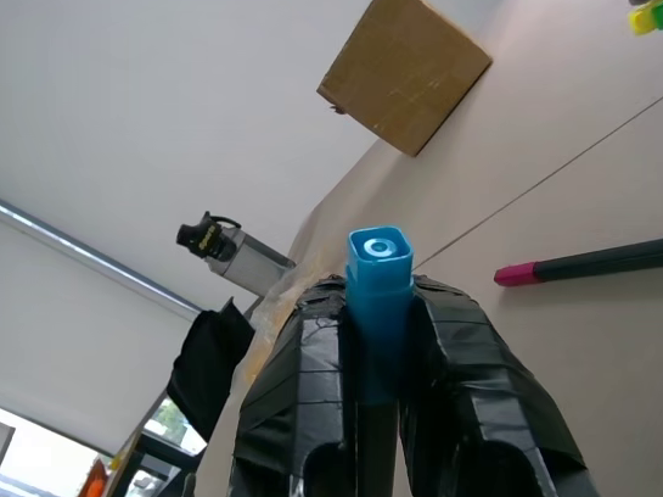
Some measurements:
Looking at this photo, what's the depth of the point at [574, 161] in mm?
approx. 284 millimetres
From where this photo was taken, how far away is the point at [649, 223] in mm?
approx. 215 millimetres
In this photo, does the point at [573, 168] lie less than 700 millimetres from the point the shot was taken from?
yes
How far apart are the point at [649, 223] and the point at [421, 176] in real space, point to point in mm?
approx. 304 millimetres
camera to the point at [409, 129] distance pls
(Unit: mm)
approx. 540 millimetres
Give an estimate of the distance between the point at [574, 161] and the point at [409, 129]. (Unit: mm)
approx. 275 millimetres
